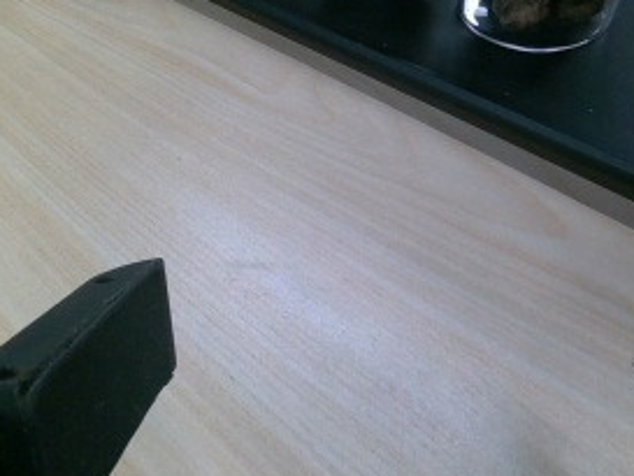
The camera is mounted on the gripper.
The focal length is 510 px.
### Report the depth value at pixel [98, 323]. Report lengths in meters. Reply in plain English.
In camera coordinates, pixel [98, 323] has a depth of 0.073 m.

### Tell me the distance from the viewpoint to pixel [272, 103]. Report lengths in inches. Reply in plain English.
Pixel [272, 103] is at a depth of 8.2 in.

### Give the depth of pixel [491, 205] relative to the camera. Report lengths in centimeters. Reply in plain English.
From the lens, pixel [491, 205] is about 16.6 cm away.

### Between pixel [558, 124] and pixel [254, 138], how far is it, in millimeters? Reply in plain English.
The actual distance between pixel [254, 138] and pixel [558, 124] is close to 111 mm.

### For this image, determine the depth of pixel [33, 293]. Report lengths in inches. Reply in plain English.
The z-distance from the camera to pixel [33, 293] is 6.6 in.

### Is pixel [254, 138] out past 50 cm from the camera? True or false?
false

